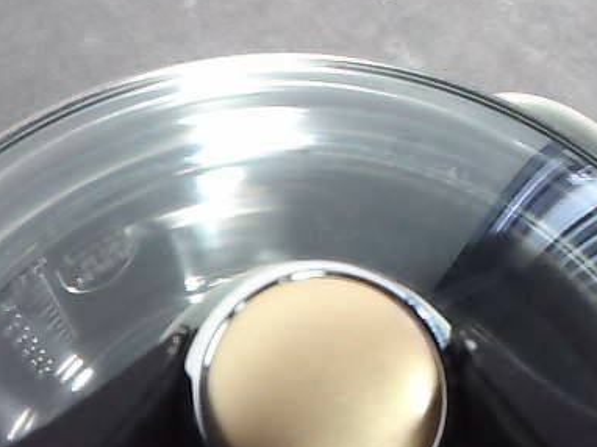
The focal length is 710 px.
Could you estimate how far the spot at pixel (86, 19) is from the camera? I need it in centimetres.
43 centimetres
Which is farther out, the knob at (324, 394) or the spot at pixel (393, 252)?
The spot at pixel (393, 252)
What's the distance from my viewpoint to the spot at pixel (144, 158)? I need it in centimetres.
19 centimetres
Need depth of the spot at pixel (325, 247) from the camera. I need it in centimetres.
19 centimetres
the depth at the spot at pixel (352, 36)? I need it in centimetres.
43 centimetres
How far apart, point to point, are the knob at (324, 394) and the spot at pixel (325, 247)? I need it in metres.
0.09 metres
